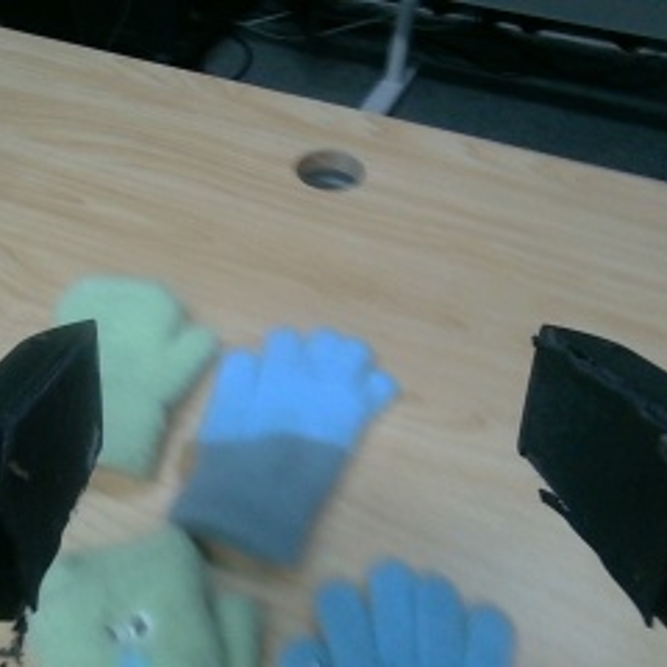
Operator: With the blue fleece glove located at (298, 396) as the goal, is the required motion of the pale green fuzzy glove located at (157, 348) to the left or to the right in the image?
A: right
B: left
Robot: A: right
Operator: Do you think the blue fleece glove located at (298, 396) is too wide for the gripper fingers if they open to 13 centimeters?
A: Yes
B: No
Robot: B: No
